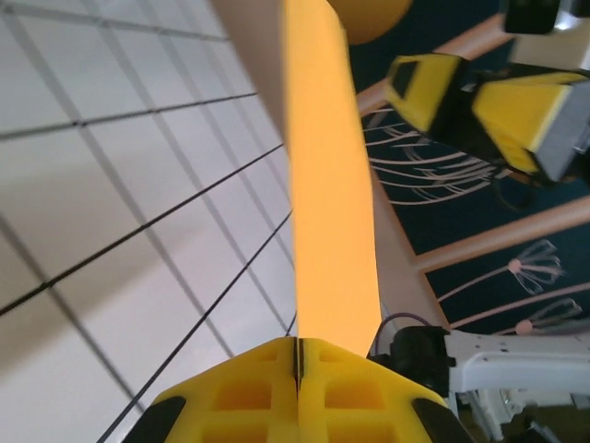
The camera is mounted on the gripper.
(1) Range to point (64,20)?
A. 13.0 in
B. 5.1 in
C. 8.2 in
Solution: A
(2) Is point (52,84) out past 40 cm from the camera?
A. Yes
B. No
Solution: B
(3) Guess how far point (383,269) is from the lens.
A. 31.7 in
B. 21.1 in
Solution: A
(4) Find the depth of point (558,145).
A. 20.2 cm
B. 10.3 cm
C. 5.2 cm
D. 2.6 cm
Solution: A
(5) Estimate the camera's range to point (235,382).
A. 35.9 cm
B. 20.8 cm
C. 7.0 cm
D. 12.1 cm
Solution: C
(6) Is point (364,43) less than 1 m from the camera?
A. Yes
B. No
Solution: A
